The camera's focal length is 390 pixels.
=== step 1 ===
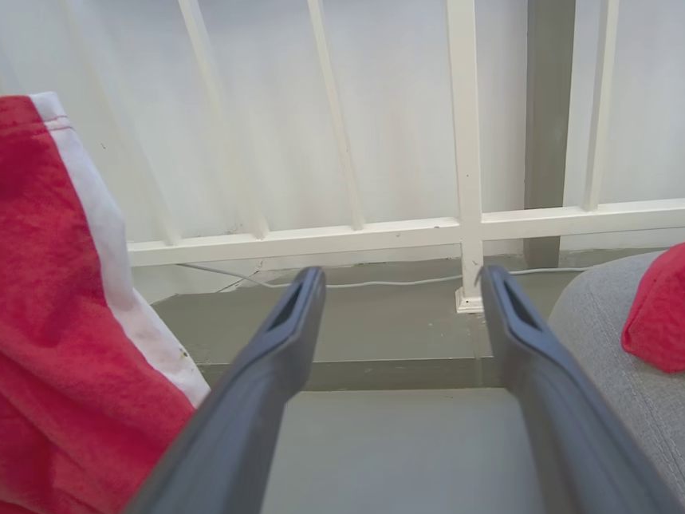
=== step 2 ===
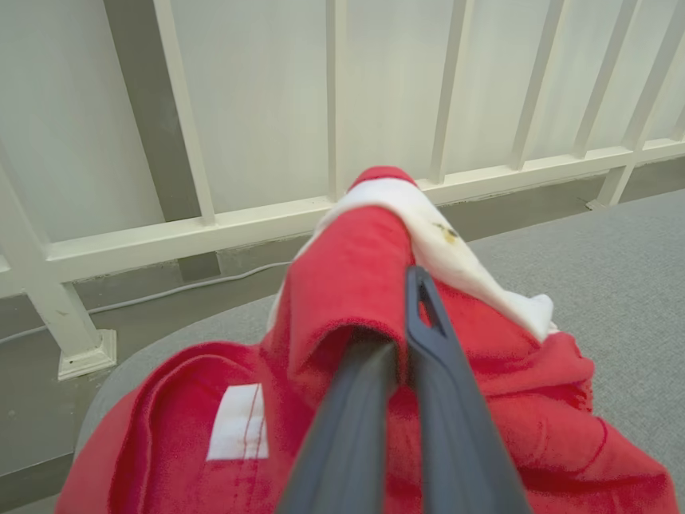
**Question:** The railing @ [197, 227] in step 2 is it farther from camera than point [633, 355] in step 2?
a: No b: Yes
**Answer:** b

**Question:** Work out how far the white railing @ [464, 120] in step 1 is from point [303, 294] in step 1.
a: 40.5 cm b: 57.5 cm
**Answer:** b

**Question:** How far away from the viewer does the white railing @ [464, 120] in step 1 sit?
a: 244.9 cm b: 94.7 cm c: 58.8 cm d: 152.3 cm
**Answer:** c

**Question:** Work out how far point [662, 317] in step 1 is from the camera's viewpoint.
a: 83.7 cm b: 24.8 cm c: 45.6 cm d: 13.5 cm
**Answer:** b

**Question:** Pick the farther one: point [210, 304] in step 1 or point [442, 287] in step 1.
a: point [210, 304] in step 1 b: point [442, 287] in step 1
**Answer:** a

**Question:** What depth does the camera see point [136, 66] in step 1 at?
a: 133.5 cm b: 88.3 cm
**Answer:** b

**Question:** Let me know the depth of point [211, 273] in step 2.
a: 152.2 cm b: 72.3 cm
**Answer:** b

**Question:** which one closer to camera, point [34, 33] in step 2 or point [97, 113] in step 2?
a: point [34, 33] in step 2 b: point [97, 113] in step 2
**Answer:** a

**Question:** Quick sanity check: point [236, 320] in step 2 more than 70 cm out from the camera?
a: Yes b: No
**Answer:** b

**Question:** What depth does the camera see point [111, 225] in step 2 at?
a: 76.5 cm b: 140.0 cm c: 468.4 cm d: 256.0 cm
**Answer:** a

